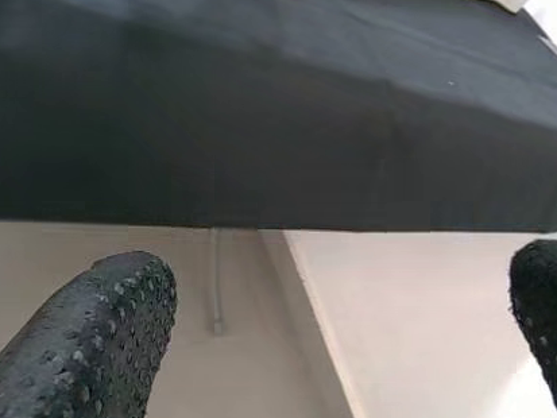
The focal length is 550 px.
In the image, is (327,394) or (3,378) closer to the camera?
(3,378)

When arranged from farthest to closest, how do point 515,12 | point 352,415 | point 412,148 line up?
point 352,415 → point 515,12 → point 412,148

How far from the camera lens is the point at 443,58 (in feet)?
1.454

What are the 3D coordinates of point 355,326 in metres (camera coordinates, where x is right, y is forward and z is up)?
(0.138, 0.965, -0.211)

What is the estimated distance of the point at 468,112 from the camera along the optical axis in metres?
0.410

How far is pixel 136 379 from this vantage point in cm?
8.2

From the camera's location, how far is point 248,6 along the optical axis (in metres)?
0.321

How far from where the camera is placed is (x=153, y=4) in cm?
26.8

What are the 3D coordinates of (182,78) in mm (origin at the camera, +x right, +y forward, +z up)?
(-47, 273, 64)

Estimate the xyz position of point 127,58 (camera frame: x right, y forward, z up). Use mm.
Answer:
(-69, 256, 69)

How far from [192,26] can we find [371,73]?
127 millimetres

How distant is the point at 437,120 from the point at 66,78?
0.820ft

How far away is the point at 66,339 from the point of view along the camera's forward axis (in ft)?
0.221

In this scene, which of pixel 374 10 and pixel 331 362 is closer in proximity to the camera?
pixel 374 10

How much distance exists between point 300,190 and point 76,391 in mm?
290

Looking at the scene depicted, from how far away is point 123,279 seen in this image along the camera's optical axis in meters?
0.083

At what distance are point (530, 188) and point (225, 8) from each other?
0.342 meters

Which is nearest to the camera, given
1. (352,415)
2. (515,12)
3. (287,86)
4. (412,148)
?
(287,86)

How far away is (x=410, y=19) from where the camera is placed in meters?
0.463

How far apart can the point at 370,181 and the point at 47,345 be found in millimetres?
326

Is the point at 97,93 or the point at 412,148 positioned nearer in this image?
the point at 97,93

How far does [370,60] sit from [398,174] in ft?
0.272

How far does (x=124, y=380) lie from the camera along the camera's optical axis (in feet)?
0.251
